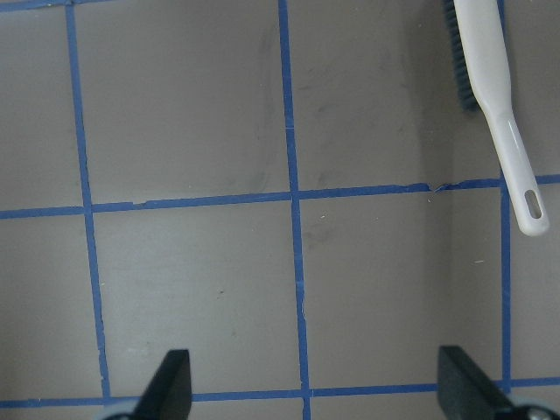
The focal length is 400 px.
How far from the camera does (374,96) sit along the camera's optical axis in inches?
18.01

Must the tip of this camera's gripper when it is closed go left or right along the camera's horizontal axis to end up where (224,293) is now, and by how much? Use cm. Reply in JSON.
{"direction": "left", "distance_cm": 8.3}

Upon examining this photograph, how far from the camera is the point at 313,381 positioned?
1.610ft

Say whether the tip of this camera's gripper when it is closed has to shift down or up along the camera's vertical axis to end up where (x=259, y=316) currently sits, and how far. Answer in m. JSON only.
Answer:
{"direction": "down", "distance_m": 0.071}

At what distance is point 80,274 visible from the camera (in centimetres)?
48.9

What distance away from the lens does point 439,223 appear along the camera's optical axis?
468mm

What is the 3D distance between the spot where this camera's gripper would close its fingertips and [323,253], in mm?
318

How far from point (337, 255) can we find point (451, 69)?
0.246 metres

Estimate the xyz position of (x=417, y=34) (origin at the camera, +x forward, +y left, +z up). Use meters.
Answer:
(0.449, -0.148, 0.192)

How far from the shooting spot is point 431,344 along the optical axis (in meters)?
0.481

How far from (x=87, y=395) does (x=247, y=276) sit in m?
0.255

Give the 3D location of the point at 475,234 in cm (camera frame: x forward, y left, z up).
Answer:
(46.7, -22.0, -3.2)

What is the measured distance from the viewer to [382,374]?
1.597 ft

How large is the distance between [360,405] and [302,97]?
0.374 metres

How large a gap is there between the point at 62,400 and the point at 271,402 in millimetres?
264

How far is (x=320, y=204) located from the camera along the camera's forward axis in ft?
1.545

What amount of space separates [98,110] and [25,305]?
0.256 metres

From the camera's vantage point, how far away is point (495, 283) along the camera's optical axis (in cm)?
47.1

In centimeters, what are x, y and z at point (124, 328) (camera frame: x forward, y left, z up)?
(49.3, 19.6, -14.8)

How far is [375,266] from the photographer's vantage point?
0.475 metres

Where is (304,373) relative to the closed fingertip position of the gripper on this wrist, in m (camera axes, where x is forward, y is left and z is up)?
(0.331, -0.013, -0.141)

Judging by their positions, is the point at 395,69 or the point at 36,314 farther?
the point at 36,314

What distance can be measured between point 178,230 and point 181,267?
4.4 cm

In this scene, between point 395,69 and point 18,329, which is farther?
point 18,329

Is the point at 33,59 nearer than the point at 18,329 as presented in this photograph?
Yes
